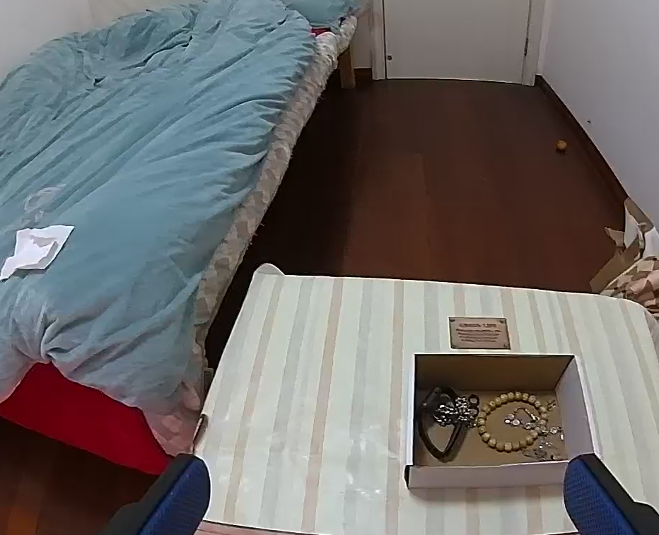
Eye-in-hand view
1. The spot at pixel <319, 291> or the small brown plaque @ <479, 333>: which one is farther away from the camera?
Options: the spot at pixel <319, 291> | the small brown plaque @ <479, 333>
the spot at pixel <319, 291>
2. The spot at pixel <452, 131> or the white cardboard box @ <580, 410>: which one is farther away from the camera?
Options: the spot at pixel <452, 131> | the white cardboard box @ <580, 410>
the spot at pixel <452, 131>
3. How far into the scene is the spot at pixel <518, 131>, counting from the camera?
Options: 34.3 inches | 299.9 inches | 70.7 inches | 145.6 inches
70.7 inches
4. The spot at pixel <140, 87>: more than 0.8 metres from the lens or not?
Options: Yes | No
Yes
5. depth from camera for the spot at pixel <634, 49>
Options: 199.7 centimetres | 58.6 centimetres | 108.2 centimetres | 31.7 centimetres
108.2 centimetres
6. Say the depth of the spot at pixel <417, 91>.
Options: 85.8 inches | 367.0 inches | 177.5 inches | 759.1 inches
85.8 inches
